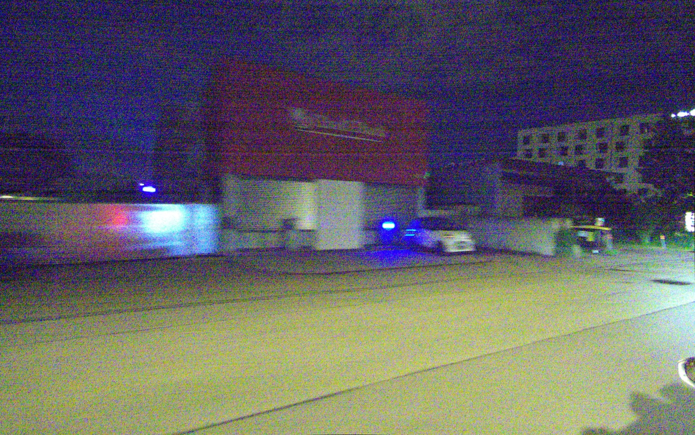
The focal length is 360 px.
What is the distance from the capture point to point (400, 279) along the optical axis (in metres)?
8.69

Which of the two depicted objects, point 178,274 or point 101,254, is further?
point 101,254

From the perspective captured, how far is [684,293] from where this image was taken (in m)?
8.01

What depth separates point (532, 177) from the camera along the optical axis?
31117 millimetres

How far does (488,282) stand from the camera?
8.43m

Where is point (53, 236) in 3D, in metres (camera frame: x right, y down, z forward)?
(-9.31, 0.49, 11.17)

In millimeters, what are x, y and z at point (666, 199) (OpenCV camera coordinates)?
(24828, -1557, 27936)

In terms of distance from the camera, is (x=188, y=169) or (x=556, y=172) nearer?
(x=188, y=169)

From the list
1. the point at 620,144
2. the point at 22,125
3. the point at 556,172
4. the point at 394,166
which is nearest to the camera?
the point at 394,166

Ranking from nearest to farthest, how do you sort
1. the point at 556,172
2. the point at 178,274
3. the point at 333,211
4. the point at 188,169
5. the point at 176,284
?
the point at 176,284 < the point at 178,274 < the point at 333,211 < the point at 188,169 < the point at 556,172

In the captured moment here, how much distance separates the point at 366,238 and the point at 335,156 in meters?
4.13

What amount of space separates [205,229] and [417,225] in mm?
8828

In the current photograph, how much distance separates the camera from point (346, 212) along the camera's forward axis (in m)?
16.4

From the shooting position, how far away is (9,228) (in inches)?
418

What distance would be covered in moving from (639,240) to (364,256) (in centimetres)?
2021

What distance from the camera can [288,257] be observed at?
12.3 m

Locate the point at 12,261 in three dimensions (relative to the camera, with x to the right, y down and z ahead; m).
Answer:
(-10.15, 1.20, 10.73)

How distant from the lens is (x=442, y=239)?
14585 millimetres

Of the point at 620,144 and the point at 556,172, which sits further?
the point at 620,144

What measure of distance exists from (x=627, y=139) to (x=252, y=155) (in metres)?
76.5

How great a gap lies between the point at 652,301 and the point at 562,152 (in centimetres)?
7607

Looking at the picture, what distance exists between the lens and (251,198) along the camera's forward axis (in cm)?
1427

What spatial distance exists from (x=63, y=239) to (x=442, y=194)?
20.9 meters
